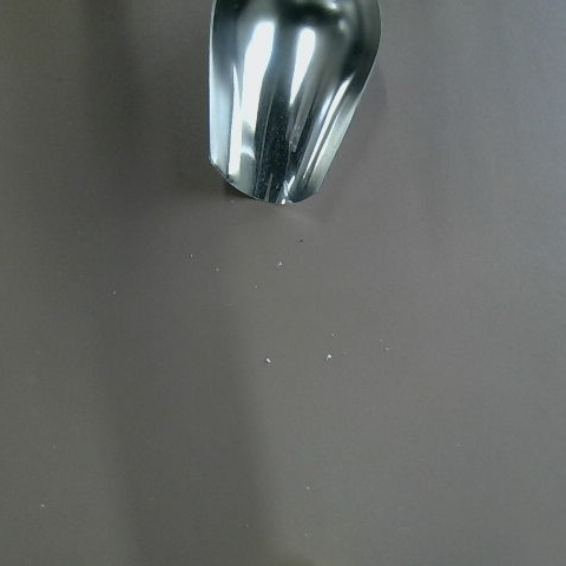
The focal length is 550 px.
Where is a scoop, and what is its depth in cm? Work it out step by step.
Location: (288, 96)
Edges: (208, 102), (359, 102)
Apparent span = 359 - 208 = 151 px
Actual span ≈ 8.8 cm
Distance = focal length · actual span / apparent span = 550 · 8.8 / 151 = 32.1 cm
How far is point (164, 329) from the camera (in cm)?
34.9
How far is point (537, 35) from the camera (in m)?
0.353
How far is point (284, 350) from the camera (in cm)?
35.3
